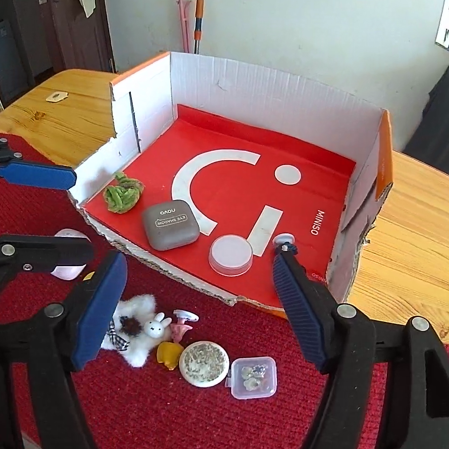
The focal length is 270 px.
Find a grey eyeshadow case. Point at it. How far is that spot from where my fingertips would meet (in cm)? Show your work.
Where the fingertips would meet: pixel (200, 260), depth: about 12.9 cm
Grey eyeshadow case: pixel (170, 224), depth: about 25.2 cm
Forward = object depth - fingertip depth = 25.2 - 12.9 = 12.3 cm
Right of the fingertips: about -2.7 cm
Down from the fingertips: about 0.0 cm
Total distance = sqrt(forward^2 + right^2 + down^2) = sqrt(12.3^2 + (-2.7)^2 + 0.0^2) = 12.6 cm
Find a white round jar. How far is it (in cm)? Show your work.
Position in the image: (230, 255)
Edge pixels: (209, 252), (252, 259)
Size in pixels = sqrt((252 - 209)^2 + (259 - 252)^2) = 44 px
Real size: about 3.9 cm
Distance from the camera = focal length * real size / size in pixels = 270 * 3.9 / 44 = 23.9 cm
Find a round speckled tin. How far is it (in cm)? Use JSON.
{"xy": [202, 362], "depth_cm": 16.2}
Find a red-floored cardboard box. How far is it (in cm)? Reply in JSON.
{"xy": [266, 98], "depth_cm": 31.7}
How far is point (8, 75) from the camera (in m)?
2.086
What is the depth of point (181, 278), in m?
0.190
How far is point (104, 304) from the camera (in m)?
0.088
